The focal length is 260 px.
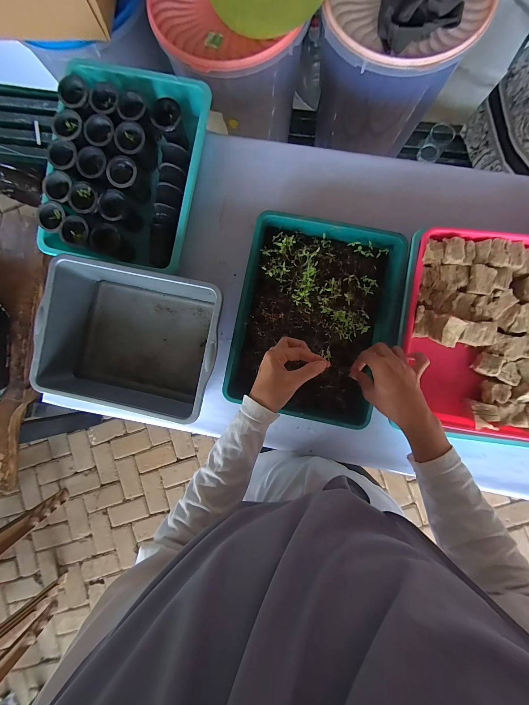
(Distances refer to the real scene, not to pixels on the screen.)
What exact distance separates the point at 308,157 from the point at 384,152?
0.485m

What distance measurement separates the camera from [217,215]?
494mm

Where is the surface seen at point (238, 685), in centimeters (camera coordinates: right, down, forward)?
(-1.4, 18.3, 14.1)

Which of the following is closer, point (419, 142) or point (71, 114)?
point (71, 114)

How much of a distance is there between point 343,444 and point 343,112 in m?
0.856

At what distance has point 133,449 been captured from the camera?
4.342 feet

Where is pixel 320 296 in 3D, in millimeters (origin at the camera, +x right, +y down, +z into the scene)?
(103, -103, 471)

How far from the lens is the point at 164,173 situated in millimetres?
456

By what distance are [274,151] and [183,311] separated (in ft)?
1.142

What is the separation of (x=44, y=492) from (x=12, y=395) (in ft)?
2.640

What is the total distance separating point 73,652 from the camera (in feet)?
0.681

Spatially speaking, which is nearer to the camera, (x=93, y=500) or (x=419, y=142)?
(x=419, y=142)

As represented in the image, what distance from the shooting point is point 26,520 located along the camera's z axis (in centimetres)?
113.8

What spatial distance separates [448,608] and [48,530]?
1864 mm

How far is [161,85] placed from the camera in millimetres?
456

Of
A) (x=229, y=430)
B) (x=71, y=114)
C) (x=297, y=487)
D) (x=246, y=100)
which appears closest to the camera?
(x=229, y=430)

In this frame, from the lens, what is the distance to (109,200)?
1.507 ft

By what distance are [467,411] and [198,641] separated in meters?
0.474

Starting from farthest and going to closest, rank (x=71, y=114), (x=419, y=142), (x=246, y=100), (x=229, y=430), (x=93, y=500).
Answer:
1. (x=93, y=500)
2. (x=419, y=142)
3. (x=246, y=100)
4. (x=71, y=114)
5. (x=229, y=430)

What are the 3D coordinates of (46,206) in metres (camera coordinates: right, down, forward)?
(-0.377, -0.252, 0.443)

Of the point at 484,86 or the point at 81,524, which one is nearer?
the point at 484,86

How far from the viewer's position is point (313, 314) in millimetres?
479

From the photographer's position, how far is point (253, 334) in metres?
0.481
